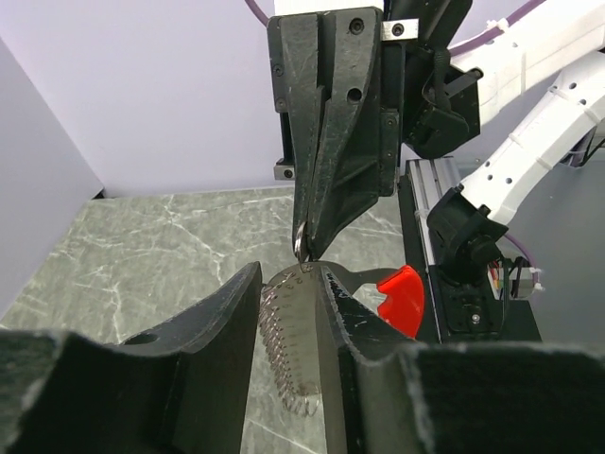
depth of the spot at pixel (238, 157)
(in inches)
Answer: 31.5 in
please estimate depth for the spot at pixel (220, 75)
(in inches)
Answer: 26.4 in
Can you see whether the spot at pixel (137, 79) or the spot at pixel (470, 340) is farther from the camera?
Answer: The spot at pixel (137, 79)
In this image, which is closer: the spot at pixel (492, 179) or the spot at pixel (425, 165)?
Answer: The spot at pixel (492, 179)
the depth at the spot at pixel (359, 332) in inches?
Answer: 3.2 in
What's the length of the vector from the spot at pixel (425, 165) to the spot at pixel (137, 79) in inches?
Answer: 23.0 in
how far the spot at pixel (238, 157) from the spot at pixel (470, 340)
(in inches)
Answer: 22.2 in
